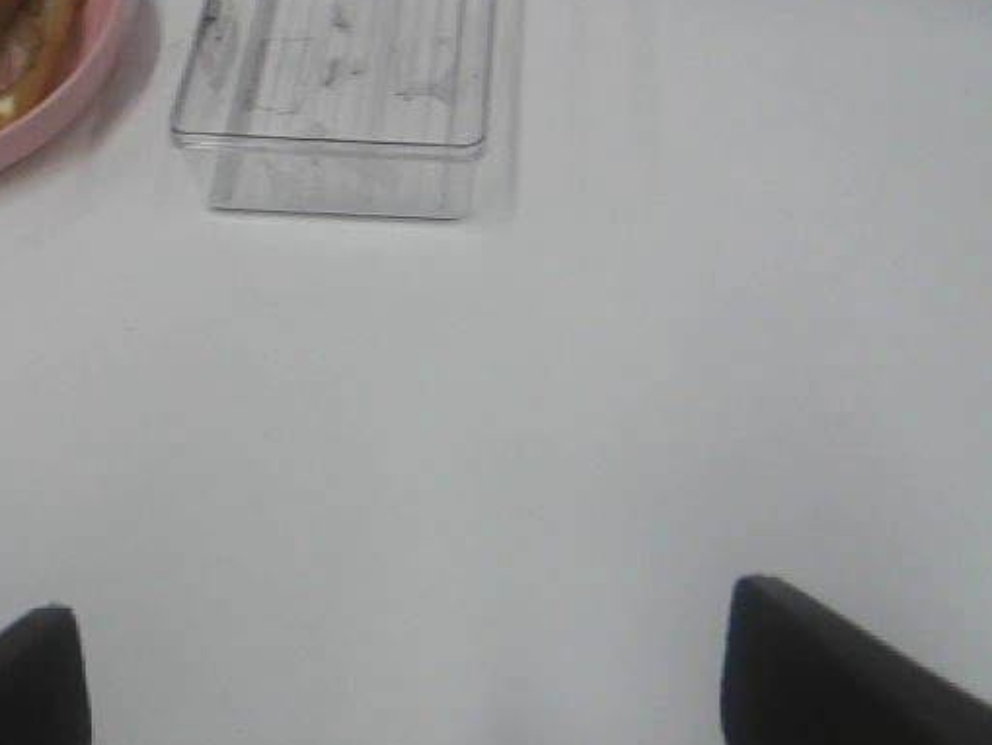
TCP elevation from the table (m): 0.22
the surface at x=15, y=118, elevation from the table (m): 0.02
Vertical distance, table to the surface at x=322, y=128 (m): 0.00
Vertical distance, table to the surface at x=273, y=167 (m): 0.03
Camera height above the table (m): 0.34
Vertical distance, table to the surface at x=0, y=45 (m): 0.04
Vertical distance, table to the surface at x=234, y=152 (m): 0.04
